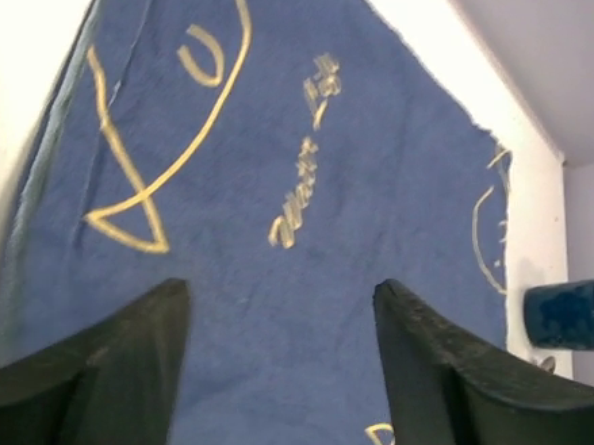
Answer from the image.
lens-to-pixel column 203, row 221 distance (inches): 12
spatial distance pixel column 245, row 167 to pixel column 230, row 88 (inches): 2
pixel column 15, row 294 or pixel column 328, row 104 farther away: pixel column 328, row 104
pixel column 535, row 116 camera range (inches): 33
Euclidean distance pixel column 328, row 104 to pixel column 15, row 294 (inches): 10
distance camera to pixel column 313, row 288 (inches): 14
